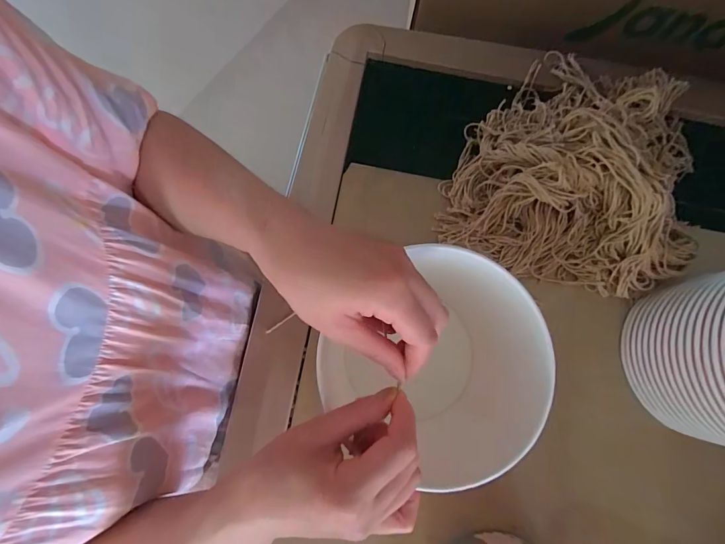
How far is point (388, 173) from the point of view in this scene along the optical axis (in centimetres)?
42.5

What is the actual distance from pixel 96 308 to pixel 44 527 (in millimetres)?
129

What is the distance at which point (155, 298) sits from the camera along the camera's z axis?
278 mm

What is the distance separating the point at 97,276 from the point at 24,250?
4.3cm

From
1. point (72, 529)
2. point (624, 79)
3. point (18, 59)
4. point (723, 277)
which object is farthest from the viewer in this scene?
point (624, 79)

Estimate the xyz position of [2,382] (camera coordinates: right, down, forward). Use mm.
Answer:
(-189, 58, 199)

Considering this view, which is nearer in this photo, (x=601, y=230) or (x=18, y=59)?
(x=18, y=59)

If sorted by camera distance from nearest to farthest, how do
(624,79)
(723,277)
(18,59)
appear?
(18,59) < (723,277) < (624,79)

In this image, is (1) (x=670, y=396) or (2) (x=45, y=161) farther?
(1) (x=670, y=396)

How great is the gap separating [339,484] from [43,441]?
173 mm

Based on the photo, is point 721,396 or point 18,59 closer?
point 18,59

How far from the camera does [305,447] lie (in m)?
0.219

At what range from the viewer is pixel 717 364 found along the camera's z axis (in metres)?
0.348

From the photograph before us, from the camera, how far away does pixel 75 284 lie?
0.224m

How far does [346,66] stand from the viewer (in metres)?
0.450

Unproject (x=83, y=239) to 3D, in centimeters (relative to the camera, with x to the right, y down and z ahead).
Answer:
(-16.9, -2.0, 23.0)

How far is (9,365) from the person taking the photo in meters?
0.201

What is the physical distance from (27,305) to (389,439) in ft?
0.691

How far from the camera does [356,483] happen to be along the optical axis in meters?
0.201

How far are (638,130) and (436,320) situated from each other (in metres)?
0.311

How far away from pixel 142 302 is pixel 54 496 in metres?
0.123

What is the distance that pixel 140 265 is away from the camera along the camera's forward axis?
0.871 feet

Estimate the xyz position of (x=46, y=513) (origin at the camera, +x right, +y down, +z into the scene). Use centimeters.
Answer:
(-18.4, 14.1, 22.1)
